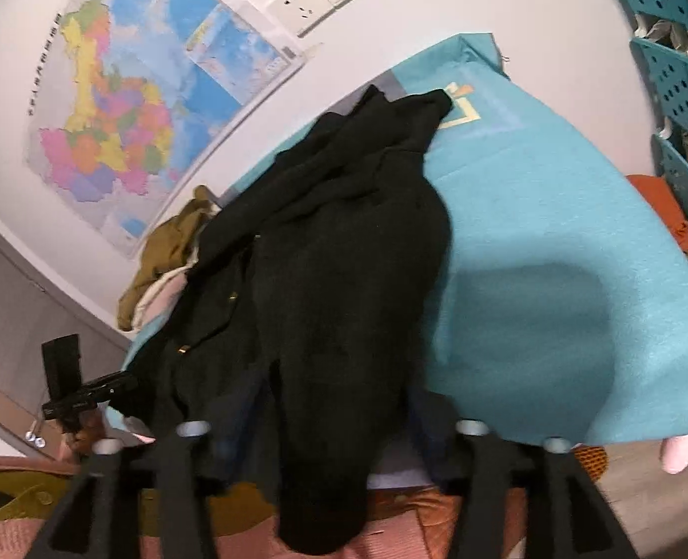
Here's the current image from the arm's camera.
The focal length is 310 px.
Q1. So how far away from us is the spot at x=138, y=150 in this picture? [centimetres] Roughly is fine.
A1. 61 centimetres

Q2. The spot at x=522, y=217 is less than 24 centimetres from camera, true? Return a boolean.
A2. true

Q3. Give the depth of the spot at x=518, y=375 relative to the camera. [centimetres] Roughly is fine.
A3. 10 centimetres

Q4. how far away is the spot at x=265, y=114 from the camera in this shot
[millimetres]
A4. 531 millimetres

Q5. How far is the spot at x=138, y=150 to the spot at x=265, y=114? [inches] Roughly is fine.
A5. 15 inches

